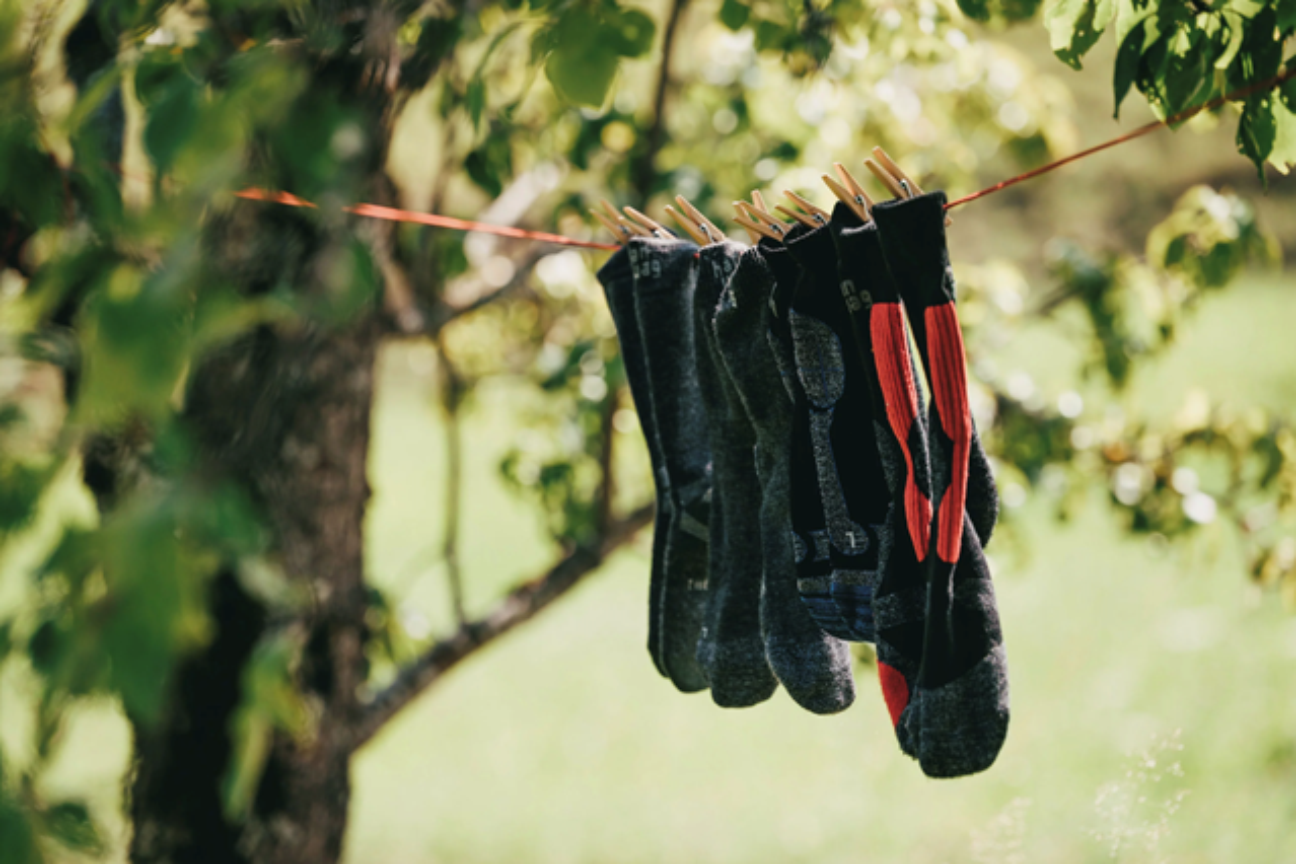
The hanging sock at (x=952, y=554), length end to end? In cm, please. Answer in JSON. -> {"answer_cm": 42.9}
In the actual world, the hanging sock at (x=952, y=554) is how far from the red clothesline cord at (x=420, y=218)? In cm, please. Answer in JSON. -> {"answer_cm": 66.0}
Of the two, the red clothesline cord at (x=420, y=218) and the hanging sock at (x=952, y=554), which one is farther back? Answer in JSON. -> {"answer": "red clothesline cord"}
